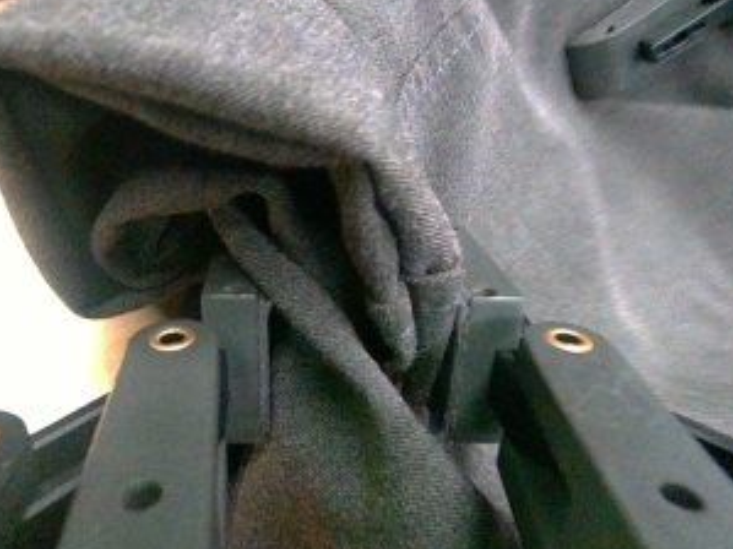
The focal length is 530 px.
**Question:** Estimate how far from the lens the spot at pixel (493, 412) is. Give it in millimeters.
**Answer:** Roughly 82 millimeters from the viewpoint.

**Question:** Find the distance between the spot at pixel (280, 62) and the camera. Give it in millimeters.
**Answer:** Depth: 66 millimeters.

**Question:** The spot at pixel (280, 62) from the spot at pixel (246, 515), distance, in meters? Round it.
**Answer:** Somewhere around 0.07 meters.

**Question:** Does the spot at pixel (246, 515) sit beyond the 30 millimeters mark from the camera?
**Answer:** yes

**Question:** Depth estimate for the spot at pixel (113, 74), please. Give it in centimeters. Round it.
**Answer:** Its depth is about 6 centimeters.

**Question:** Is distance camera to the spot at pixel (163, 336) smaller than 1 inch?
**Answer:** no

